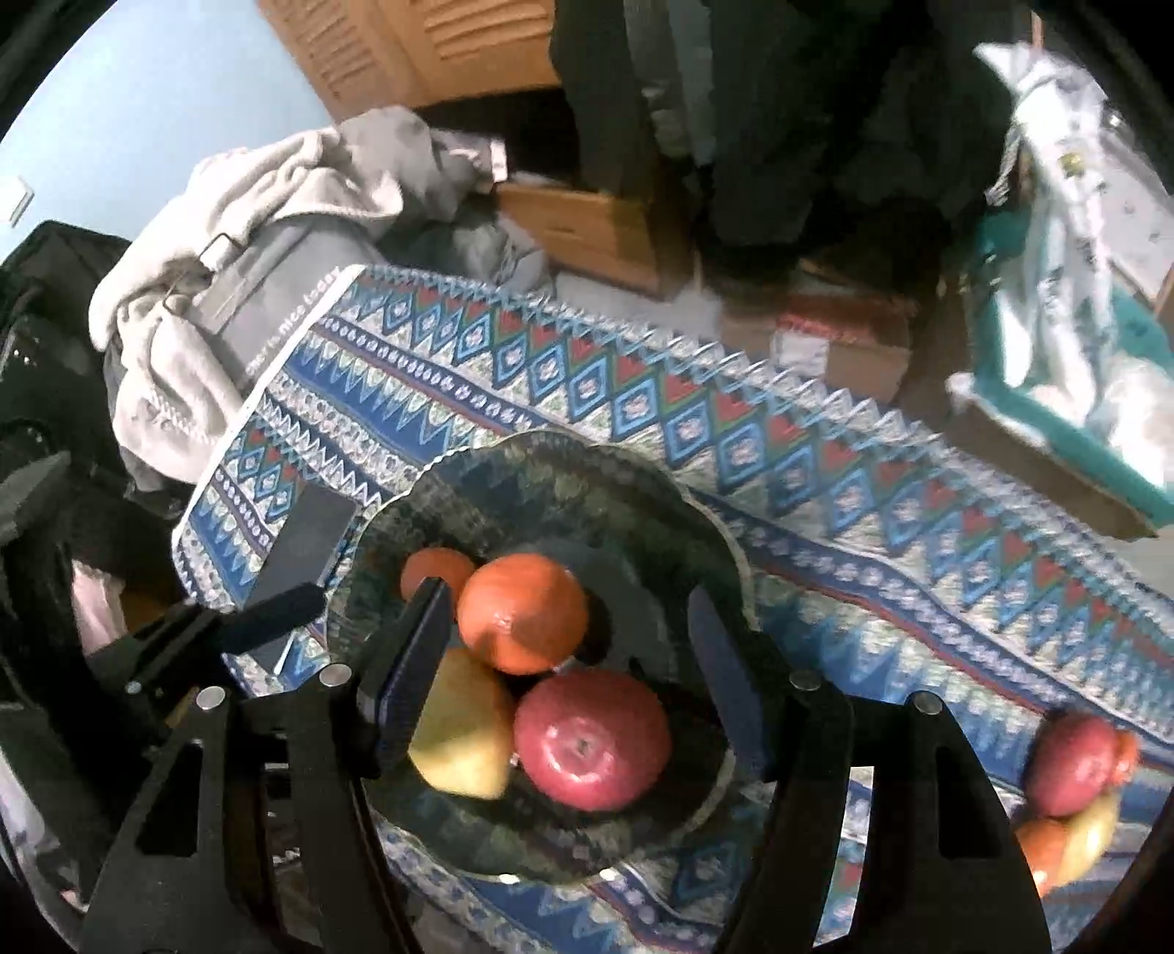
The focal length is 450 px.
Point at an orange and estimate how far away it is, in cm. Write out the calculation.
Location: (519, 610)
Endpoints: (470, 578), (575, 648)
Size in the image = √((575 − 470)² + (648 − 578)²) = 126 px
Physical size ≈ 6.3 cm
Distance = focal length × physical size ÷ size in the image = 450 × 6.3 ÷ 126 = 22.5 cm
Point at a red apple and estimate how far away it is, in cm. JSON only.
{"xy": [593, 743], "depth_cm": 16.5}
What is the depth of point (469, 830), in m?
0.20
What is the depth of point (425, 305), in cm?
37.5
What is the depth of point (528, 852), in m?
0.19
